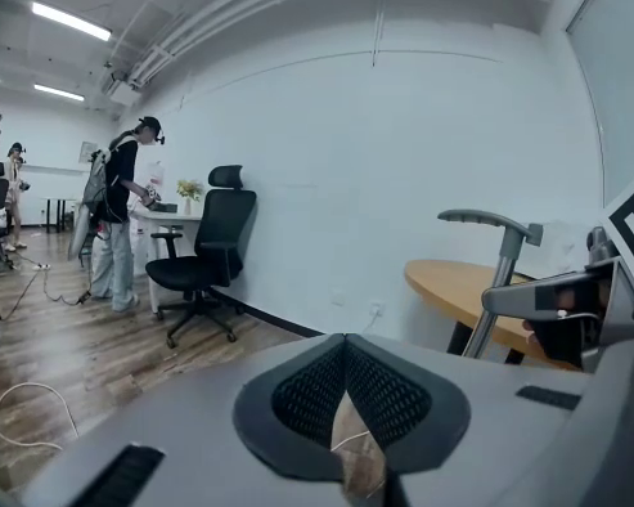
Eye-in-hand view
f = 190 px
**Which has more distance from the camera: pixel [405, 404] or pixel [235, 279]?**
Pixel [235, 279].

**please estimate depth for the spot at [205, 256]
Report lengths in metres.**
1.45 m.

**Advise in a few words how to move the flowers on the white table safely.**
Hold the vase, keep it upright

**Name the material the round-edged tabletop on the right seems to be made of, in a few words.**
Wood or wood veneer

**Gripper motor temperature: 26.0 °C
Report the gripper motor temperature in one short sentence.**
The gripper motor temperature is 26.0 °C.

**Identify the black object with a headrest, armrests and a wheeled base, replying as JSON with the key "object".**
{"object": "office chair"}

